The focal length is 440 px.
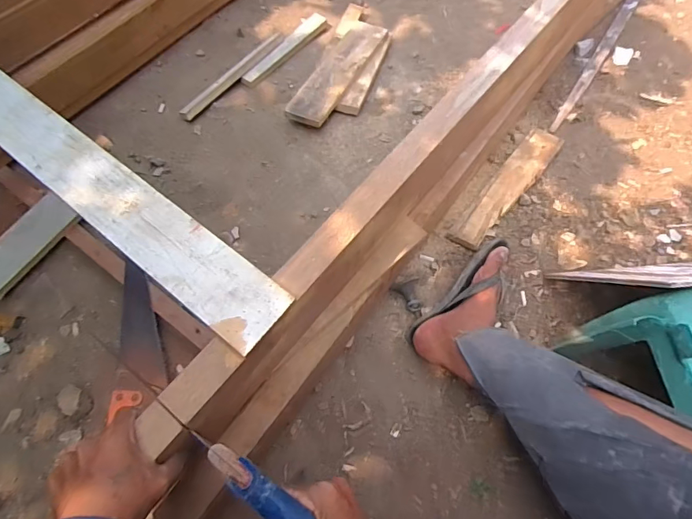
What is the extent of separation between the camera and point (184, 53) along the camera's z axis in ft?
3.53

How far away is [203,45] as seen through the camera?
1092mm

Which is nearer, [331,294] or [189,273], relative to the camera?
[189,273]

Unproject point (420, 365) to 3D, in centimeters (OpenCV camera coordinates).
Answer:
(13.1, 18.9, 79.5)

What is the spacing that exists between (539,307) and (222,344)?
609 millimetres

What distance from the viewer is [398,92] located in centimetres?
107.4

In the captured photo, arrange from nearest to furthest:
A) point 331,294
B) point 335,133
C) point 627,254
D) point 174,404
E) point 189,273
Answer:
point 174,404, point 189,273, point 331,294, point 627,254, point 335,133

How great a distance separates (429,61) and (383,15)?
0.19m

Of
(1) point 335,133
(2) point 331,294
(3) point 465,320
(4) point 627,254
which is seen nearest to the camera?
(2) point 331,294

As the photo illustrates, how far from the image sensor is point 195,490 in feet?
1.81

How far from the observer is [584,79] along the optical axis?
1097 mm

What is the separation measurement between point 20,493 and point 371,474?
21.29 inches

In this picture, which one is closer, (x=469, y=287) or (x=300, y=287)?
(x=300, y=287)

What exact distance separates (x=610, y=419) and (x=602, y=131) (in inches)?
29.04

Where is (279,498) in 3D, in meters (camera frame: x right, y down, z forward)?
(-0.061, 0.218, 0.401)

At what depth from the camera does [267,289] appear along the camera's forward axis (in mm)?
525

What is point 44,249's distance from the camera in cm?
82.1

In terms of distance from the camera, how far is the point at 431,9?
3.913 ft

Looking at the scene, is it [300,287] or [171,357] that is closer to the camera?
[300,287]

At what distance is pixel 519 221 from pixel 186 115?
0.76 metres

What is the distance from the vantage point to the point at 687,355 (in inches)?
21.41

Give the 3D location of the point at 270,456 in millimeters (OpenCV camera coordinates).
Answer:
(-122, 317, 708)

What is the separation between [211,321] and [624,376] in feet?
2.33
